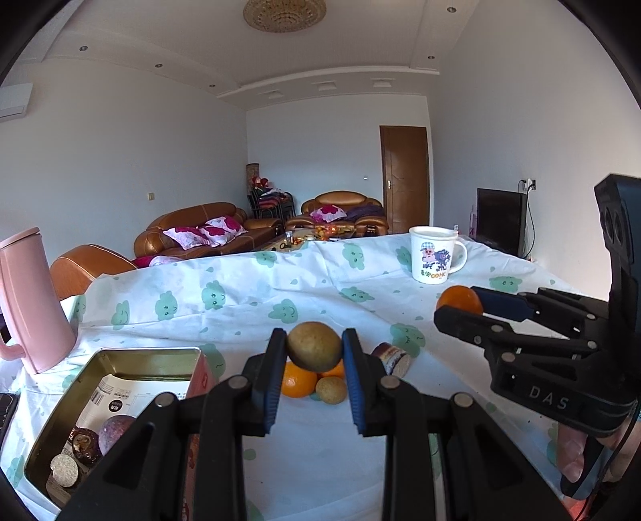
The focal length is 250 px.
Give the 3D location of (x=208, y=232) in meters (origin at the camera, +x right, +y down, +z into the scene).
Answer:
(-1.208, -0.480, 2.599)

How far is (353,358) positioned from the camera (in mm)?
92

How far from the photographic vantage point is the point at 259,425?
0.211 ft

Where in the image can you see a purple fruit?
(116, 433)

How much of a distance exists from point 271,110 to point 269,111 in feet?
0.168

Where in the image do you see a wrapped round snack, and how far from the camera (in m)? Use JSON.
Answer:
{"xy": [393, 359], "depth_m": 0.208}

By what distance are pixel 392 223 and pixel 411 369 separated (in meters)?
4.345

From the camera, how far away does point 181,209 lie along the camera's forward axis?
9.412 feet

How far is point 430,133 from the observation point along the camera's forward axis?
354.1 centimetres

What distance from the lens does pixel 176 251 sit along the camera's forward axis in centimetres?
208.9

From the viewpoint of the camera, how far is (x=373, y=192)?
4147mm

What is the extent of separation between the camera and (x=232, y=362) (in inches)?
10.11

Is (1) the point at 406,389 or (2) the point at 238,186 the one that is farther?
(2) the point at 238,186

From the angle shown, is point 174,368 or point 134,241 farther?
point 134,241

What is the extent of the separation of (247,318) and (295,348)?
10.39 inches

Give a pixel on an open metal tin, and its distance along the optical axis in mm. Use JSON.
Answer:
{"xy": [120, 355], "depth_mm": 202}

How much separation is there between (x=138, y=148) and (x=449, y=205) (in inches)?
169.48

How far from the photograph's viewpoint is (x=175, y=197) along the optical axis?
2.751 meters

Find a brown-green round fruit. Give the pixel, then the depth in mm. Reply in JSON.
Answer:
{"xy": [315, 347], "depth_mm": 106}

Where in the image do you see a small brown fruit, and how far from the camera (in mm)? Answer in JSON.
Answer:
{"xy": [331, 390], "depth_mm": 193}

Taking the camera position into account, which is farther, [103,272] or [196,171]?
[196,171]

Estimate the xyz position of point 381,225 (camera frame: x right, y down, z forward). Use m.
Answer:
(0.960, -0.694, 3.354)
